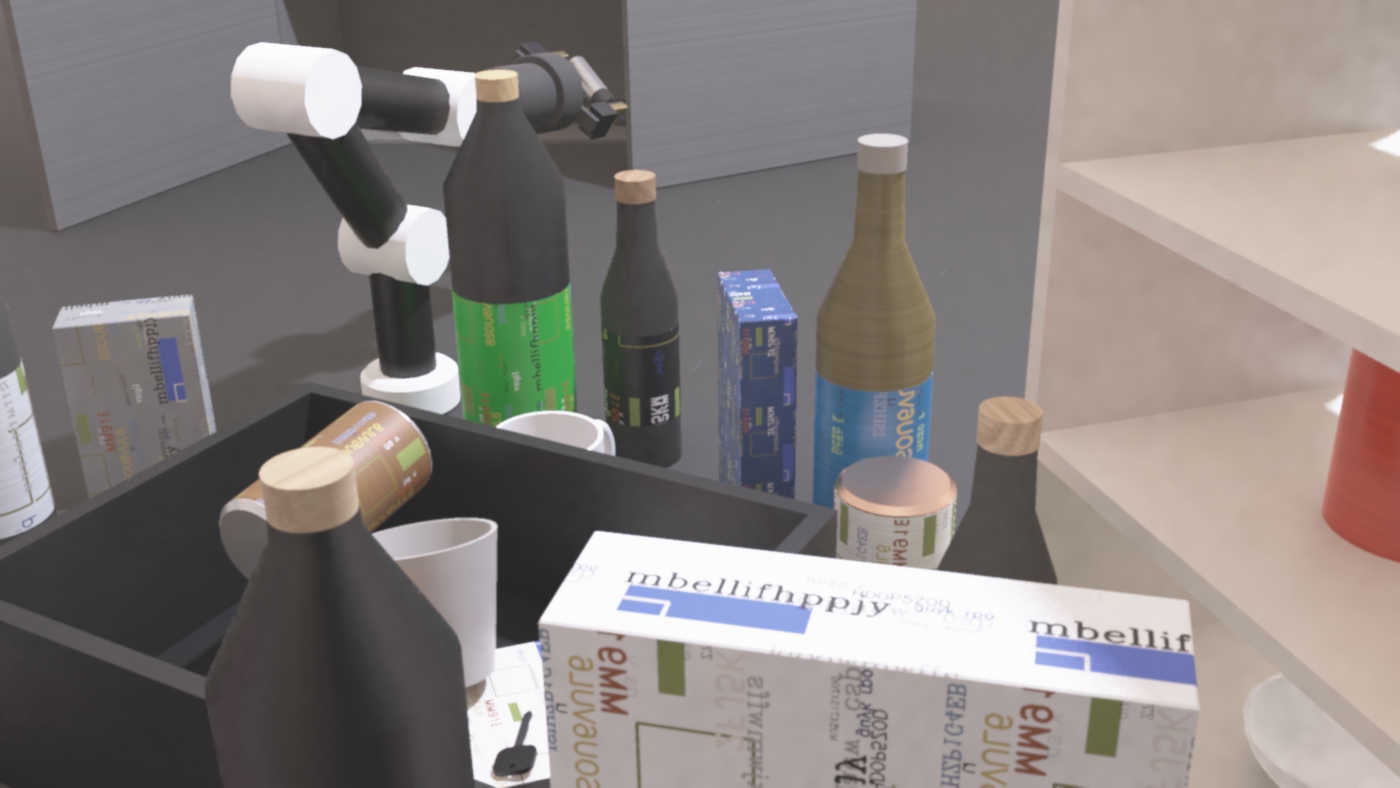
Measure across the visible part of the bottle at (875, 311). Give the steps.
Real span ≈ 20.4 cm
Opposite edges: (872, 457), (880, 134)
Span in the image = sqrt((880 - 872)^2 + (457 - 134)^2) = 323 px
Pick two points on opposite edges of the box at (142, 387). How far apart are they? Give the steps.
Real span ≈ 9.2 cm
Opposite edges: (69, 404), (206, 374)
Span in the image = sqrt((206 - 69)^2 + (404 - 374)^2) = 140 px
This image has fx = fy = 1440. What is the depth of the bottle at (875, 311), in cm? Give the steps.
Depth = focal length * real span / span in the image = 1440 * 20.4 / 323 = 90.9 cm
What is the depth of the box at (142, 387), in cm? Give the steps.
Depth = focal length * real span / span in the image = 1440 * 9.2 / 140 = 94.6 cm
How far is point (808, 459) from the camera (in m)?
1.148
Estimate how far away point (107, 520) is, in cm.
85.4
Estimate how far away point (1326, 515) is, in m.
0.712
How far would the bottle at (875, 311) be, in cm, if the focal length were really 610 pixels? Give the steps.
Depth = focal length * real span / span in the image = 610 * 20.4 / 323 = 38.5 cm
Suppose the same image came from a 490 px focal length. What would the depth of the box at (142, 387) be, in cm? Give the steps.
Depth = focal length * real span / span in the image = 490 * 9.2 / 140 = 32.2 cm
